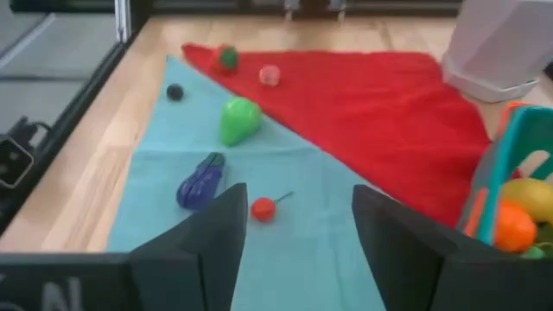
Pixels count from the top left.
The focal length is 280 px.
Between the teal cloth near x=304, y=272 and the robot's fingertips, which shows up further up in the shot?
the robot's fingertips
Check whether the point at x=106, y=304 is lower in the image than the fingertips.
yes
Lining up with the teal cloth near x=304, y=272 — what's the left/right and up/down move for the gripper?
15 mm right, then 134 mm down
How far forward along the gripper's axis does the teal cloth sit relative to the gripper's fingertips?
around 104 mm
